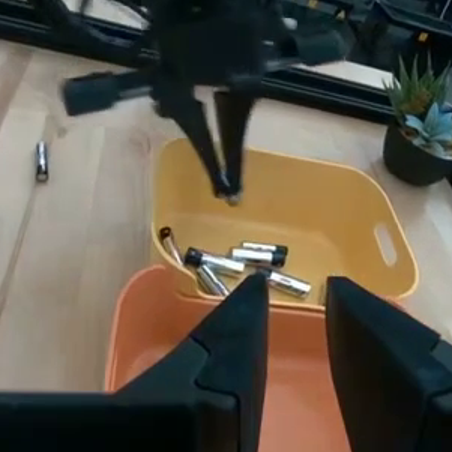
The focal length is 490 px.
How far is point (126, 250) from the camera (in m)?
0.39
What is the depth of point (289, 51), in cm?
30.2
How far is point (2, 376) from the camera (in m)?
0.29
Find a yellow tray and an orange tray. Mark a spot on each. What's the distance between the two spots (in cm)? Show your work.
Yellow tray: pixel (314, 206), depth: about 45.2 cm
Orange tray: pixel (304, 445), depth: about 31.7 cm
Offset in the image plane: about 15.9 cm
Depth offset = 45.2 - 31.7 = 13.5 cm
Total distance = sqrt(offset in the image plane^2 + depth offset^2) = sqrt(15.9^2 + 13.5^2) = 20.9 cm
